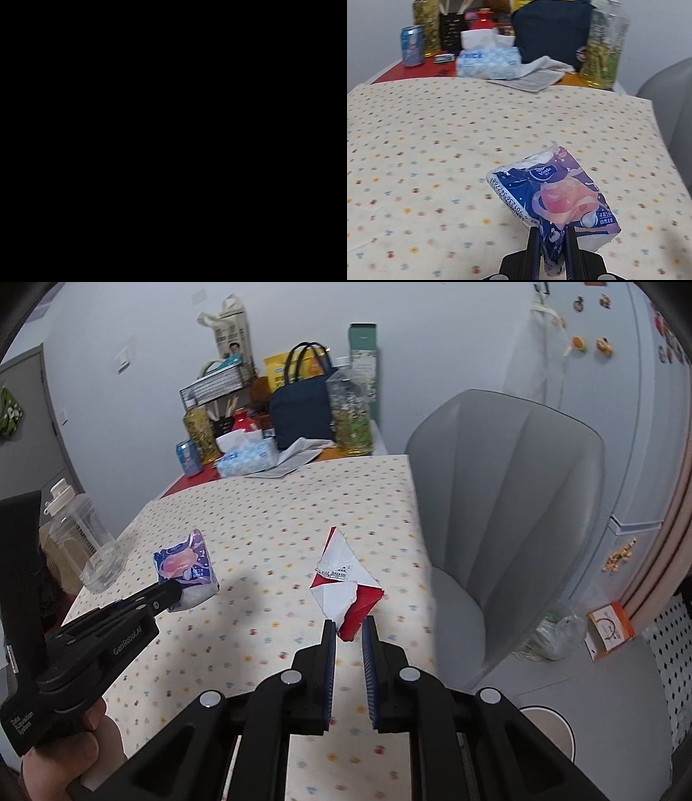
Please compare point 470,53 and the blue tissue packet seen at 551,192 and say which is nearer to the camera. Tell me briefly.
Answer: I'd say the blue tissue packet seen at 551,192.
Along the viewing direction, how far away is point 563,238? Tell me briefly.
Answer: 4.3 in.
What is the distance between the camera and point 689,10? Tell me briefly.
Answer: About 28.8 in.
If I'm looking through this camera, how far away is the counter seen at 391,172? Tell me briefly.
Answer: The depth is 11.3 in.
For this image, is point 651,217 less than 6 in away from the camera?
Answer: No
